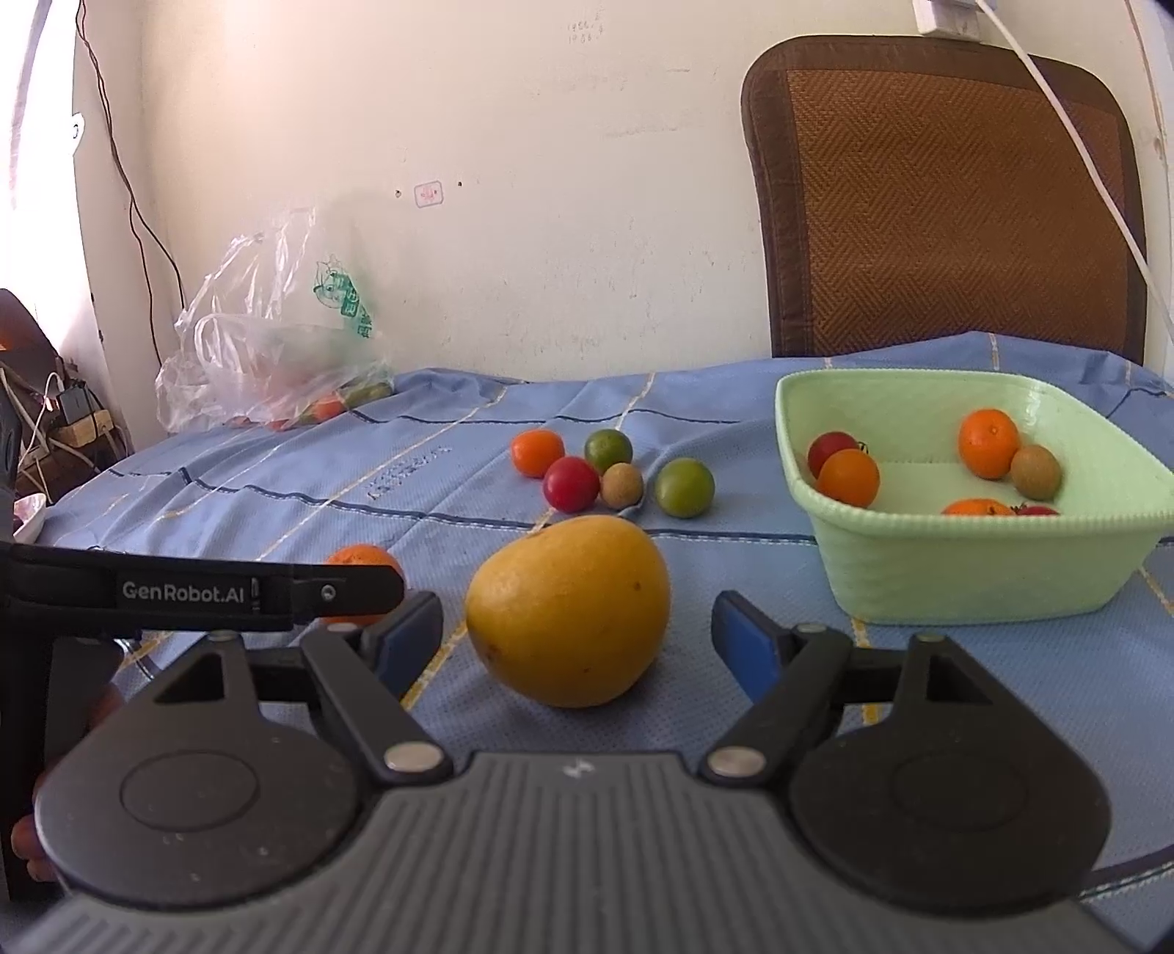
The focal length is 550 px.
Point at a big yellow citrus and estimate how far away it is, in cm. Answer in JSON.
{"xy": [569, 610], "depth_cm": 12.4}
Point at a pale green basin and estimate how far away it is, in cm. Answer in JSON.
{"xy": [976, 580], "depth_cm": 13.8}
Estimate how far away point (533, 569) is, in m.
0.13
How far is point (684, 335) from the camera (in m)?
0.47
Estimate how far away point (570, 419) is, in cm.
42.5
